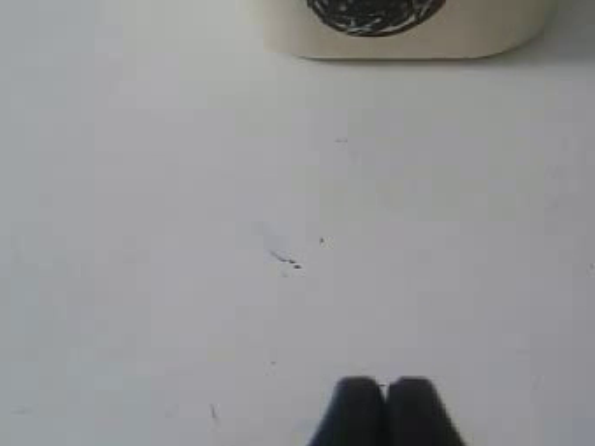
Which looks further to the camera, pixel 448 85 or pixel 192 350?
pixel 448 85

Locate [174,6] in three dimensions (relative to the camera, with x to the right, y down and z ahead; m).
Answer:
(-0.068, -0.121, 0.488)

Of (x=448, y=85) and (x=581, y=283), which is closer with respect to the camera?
(x=581, y=283)

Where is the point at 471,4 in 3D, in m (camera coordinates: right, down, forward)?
(0.079, -0.099, 0.387)

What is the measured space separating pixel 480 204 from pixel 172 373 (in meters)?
0.138

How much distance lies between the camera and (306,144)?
0.386 m

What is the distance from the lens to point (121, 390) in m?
0.297

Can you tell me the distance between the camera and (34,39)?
47.7 cm

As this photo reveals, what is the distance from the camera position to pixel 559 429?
0.265m

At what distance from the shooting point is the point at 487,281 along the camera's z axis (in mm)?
314

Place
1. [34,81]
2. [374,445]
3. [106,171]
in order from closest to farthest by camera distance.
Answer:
[374,445], [106,171], [34,81]

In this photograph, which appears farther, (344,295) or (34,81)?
(34,81)

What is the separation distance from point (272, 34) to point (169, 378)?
0.195m

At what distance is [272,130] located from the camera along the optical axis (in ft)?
1.301

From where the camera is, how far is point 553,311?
0.300 meters

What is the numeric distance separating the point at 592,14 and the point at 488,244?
0.583 feet

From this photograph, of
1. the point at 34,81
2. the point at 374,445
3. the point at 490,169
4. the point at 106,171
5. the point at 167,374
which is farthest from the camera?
the point at 34,81

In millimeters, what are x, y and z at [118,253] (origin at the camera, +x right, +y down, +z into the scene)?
(-70, 12, 348)

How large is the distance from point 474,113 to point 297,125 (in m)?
0.081

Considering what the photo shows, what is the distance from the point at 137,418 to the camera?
28.8 centimetres

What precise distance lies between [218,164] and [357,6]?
0.318 ft

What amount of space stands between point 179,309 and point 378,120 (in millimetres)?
133

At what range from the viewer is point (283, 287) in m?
0.324
